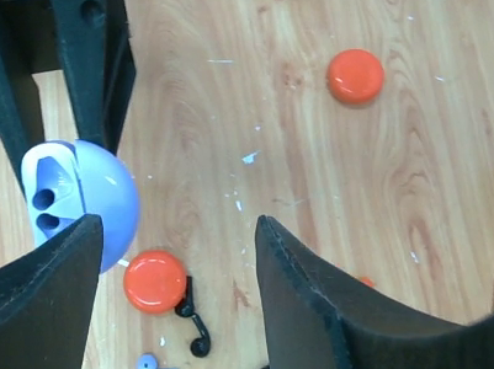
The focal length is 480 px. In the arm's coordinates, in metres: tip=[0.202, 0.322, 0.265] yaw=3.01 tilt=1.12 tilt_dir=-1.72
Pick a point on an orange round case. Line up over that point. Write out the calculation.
Orange round case: at (155, 281)
Going straight down, the gripper lands at: (178, 265)
Gap right in the picture: about -0.018 m
Gap up in the picture: about -0.011 m
Picture right, in the arm's axes = (cos(yaw), sin(yaw)) = (cos(3.01), sin(3.01)) = (-0.991, 0.131)
Picture up, in the arm's axes = (-sin(yaw), cos(yaw)) = (-0.131, -0.991)
Move = gap right * picture right + gap up * picture up = -0.018 * (-0.991, 0.131) + (-0.011) * (-0.131, -0.991) = (0.019, 0.009) m
New position = tip + move = (0.202, 0.322) + (0.019, 0.009) = (0.221, 0.331) m
Length of the move = sqrt(0.019^2 + 0.009^2) = 0.021 m
Already lined up (within 0.02 m)? 0.021 >= 0.02, so no
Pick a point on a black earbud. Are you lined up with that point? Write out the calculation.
Black earbud: at (200, 347)
Going straight down, the gripper lands at: (178, 265)
Gap right in the picture: about 0.017 m
Gap up in the picture: about -0.062 m
Picture right, in the arm's axes = (cos(yaw), sin(yaw)) = (cos(3.01), sin(3.01)) = (-0.991, 0.131)
Picture up, in the arm's axes = (-sin(yaw), cos(yaw)) = (-0.131, -0.991)
Move = gap right * picture right + gap up * picture up = 0.017 * (-0.991, 0.131) + (-0.062) * (-0.131, -0.991) = (-0.009, 0.064) m
New position = tip + move = (0.202, 0.322) + (-0.009, 0.064) = (0.193, 0.386) m
Length of the move = sqrt((-0.009)^2 + 0.064^2) = 0.065 m
Lined up (within 0.02 m)? 0.065 >= 0.02, so no
